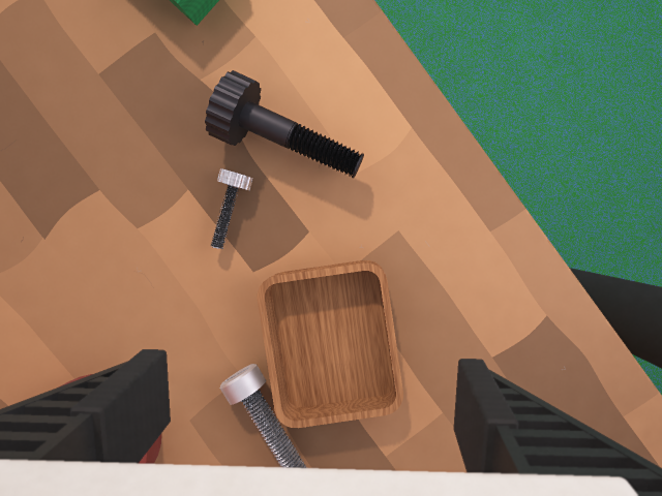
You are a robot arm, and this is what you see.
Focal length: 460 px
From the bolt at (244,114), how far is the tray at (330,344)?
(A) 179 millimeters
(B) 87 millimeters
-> A
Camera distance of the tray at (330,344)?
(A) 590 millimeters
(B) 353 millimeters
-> B
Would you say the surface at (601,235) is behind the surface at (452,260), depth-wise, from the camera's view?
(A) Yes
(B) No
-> A
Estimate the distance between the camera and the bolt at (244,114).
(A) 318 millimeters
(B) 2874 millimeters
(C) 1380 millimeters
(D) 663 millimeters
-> A
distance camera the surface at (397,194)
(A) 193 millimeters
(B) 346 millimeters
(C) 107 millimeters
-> B
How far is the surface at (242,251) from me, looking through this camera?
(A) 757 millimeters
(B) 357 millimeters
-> B
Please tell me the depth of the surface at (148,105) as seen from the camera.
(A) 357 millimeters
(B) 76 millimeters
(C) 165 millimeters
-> A
